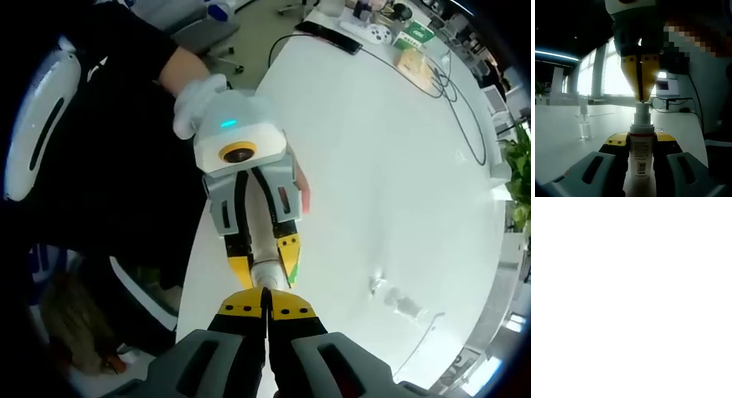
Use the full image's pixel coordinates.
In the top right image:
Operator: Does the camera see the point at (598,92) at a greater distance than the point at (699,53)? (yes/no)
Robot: yes
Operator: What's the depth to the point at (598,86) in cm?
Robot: 241.3 centimeters from the camera.
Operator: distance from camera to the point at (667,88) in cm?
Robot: Approximately 99.6 centimeters.
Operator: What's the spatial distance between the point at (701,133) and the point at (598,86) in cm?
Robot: I'd say 259.5 centimeters.
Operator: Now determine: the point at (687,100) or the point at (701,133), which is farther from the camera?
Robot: The point at (687,100) is more distant.
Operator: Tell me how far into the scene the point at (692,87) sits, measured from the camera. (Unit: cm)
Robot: I'd say 99.3 centimeters.
